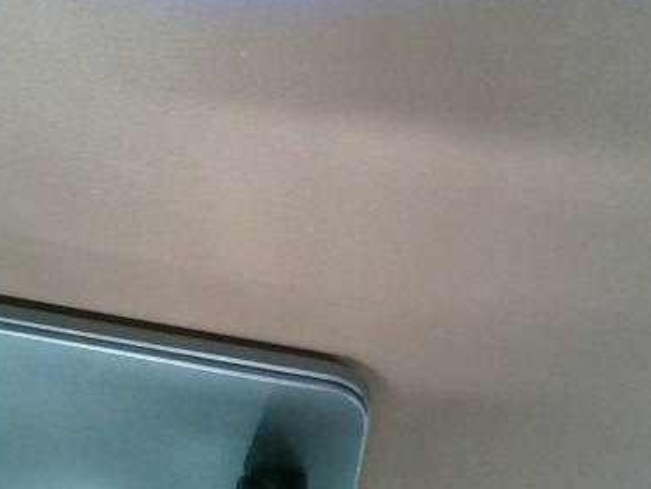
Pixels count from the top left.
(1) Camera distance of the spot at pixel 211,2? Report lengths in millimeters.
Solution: About 120 millimeters
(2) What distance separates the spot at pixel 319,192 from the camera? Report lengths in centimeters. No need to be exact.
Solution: About 13 centimeters
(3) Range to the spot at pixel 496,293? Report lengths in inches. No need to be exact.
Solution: About 6 inches
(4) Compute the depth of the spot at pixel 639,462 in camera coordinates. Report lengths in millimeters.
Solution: About 155 millimeters
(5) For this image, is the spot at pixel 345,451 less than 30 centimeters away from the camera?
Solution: Yes
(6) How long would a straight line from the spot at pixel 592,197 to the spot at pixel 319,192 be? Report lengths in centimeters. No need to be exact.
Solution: About 5 centimeters
